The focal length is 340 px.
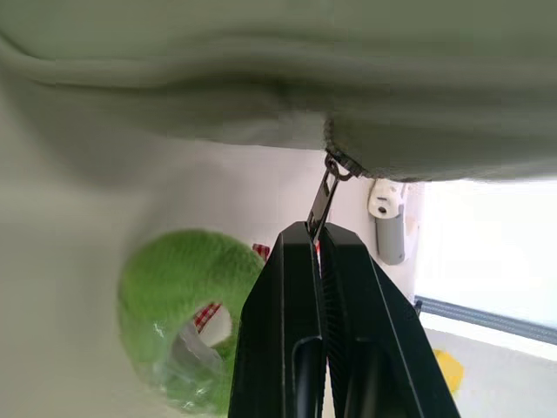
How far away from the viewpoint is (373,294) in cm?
6.5

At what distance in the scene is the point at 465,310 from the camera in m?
0.815

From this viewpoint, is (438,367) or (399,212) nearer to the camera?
(438,367)

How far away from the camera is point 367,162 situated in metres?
0.072

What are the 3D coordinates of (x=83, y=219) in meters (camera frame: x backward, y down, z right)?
(-0.108, 0.004, -0.060)

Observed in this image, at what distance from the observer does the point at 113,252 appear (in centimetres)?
11.4

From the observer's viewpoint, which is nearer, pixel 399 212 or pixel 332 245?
pixel 332 245

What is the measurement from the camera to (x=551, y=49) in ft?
0.174

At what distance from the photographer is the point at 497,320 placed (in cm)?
81.0

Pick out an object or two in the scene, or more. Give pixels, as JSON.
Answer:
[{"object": "green plush keychain", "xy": [178, 292]}]

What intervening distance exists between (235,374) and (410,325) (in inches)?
1.26

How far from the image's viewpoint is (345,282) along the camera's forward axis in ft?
0.221

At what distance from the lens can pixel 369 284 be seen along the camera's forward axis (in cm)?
6.7

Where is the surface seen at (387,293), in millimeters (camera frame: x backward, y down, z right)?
(-66, 17, 22)

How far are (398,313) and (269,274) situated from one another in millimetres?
26

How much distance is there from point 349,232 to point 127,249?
0.076m
